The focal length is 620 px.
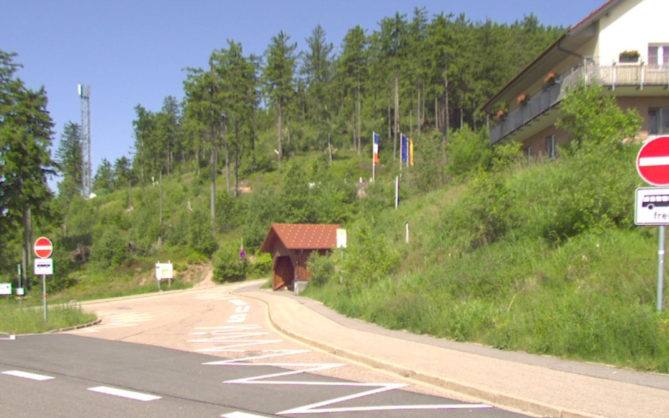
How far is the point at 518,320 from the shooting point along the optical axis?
1174cm

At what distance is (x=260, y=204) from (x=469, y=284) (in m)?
45.5

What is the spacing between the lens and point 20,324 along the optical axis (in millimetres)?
22502

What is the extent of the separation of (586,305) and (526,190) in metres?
11.3

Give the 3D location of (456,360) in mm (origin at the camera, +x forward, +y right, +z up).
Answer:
(9723, 1912, -2329)

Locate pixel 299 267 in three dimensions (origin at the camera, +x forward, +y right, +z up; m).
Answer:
(37.44, -2.15, -3.41)

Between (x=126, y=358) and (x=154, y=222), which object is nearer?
(x=126, y=358)

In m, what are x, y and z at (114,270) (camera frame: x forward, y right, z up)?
(53.95, -19.38, -5.28)

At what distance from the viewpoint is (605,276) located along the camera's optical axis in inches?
532

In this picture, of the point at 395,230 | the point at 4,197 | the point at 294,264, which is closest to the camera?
the point at 395,230

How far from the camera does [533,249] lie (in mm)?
13855

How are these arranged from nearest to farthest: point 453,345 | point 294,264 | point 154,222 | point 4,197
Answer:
point 453,345
point 294,264
point 4,197
point 154,222

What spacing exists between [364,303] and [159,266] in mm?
37524

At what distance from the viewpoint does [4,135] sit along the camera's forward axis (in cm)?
5018

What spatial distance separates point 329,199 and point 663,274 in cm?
5246

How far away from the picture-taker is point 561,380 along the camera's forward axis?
786 centimetres

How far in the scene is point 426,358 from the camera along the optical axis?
1007 centimetres

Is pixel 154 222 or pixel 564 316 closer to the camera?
pixel 564 316

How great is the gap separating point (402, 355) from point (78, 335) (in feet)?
41.2

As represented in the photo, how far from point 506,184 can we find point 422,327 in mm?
6859

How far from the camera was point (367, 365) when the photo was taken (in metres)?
10.3

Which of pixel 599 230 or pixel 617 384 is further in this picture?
pixel 599 230

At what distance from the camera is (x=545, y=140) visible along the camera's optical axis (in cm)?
3407
